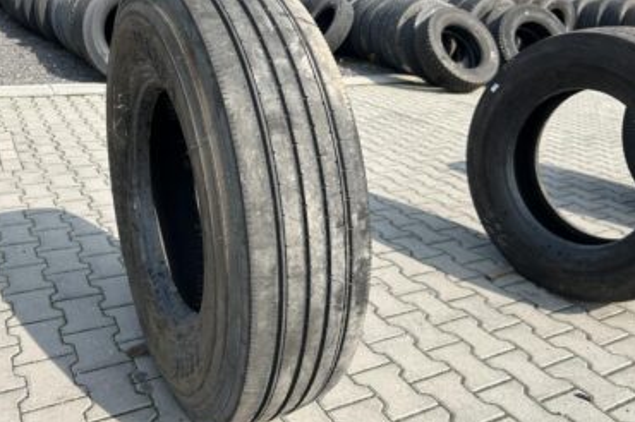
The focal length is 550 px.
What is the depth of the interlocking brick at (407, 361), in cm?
168.3
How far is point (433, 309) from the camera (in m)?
1.939
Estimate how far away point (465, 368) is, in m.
1.633
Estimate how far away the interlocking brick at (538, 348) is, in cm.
179.5
